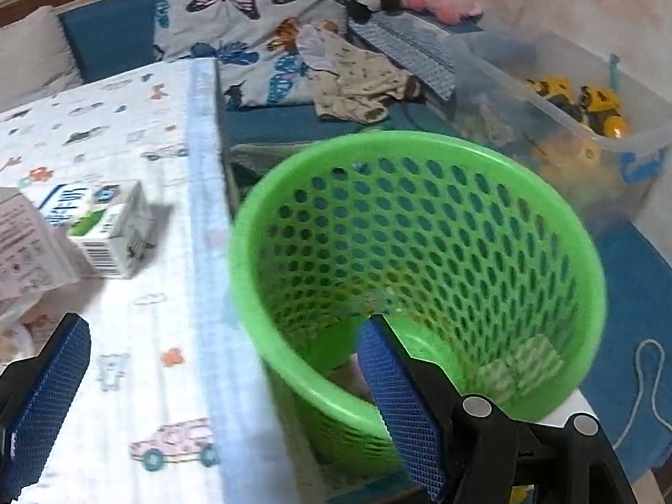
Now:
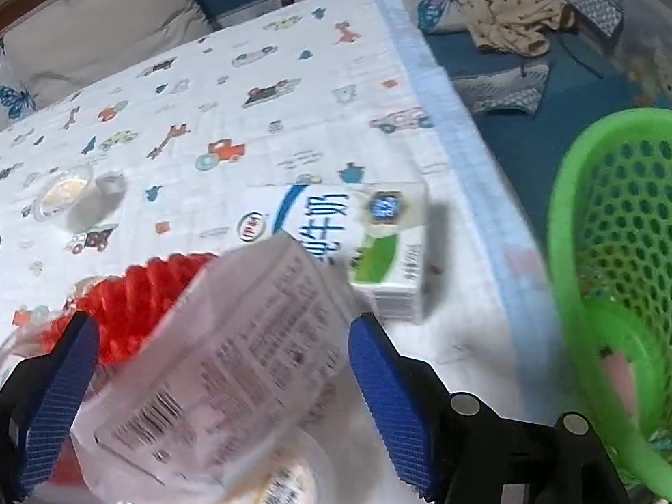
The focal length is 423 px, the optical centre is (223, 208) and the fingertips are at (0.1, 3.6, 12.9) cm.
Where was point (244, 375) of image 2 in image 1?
out of view
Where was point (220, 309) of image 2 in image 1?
out of view
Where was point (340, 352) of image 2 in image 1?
[51, 277]
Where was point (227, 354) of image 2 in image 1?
out of view
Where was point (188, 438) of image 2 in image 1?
out of view
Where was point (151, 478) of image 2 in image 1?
out of view
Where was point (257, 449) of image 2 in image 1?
out of view
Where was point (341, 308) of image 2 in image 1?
[58, 251]
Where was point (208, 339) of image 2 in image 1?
out of view
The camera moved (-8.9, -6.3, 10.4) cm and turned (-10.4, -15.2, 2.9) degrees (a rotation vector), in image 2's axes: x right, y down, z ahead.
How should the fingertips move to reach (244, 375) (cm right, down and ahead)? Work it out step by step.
In image 1: out of view, so can't triangulate
Depth ≈ 14.0 cm
Right of the camera ≈ 0.7 cm
Down from the camera ≈ 5.9 cm
Offset = (right, down, depth) − fingertips = (0.7, 5.9, 14.0) − (0.1, 3.6, 12.9) = (0.6, 2.3, 1.1) cm
If I closed now, would that point be between the fingertips? no
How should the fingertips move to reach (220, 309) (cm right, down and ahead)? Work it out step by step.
In image 1: out of view, so can't triangulate
Depth ≈ 13.6 cm
Right of the camera = (x − centre x) × depth ÷ focal length = (220 − 223) × 13.6 ÷ 423 = -0.1 cm
Down from the camera = (y − centre y) × depth ÷ focal length = (309 − 208) × 13.6 ÷ 423 = 3.2 cm
Offset = (right, down, depth) − fingertips = (-0.1, 3.2, 13.6) − (0.1, 3.6, 12.9) = (-0.2, -0.4, 0.7) cm
If I closed now, would that point be between the fingertips? maybe
